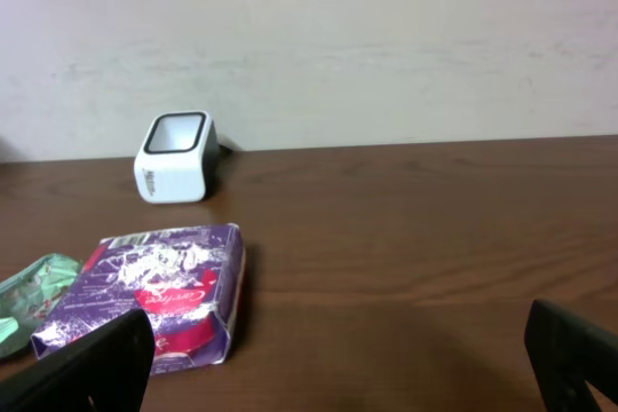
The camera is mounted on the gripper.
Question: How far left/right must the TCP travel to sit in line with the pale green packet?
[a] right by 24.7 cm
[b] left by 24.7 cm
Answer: b

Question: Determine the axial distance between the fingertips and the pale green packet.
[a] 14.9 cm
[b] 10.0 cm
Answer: a

